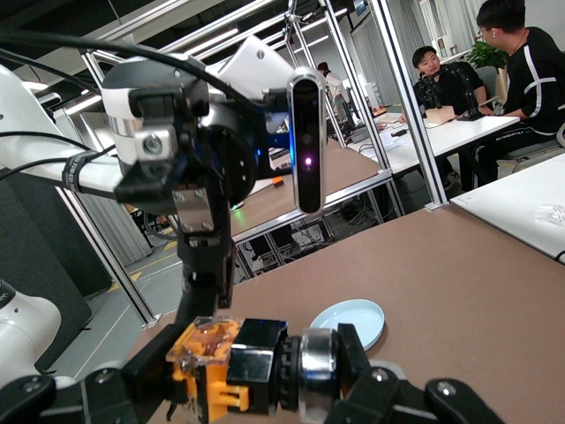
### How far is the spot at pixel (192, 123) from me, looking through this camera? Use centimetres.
23.0 centimetres

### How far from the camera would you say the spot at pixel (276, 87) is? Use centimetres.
27.7 centimetres

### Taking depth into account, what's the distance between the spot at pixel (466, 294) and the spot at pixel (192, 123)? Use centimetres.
71.8 centimetres

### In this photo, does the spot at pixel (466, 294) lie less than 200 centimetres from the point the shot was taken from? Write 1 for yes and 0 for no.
1

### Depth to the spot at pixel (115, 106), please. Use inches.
8.7 inches

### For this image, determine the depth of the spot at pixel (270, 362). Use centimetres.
11.8 centimetres

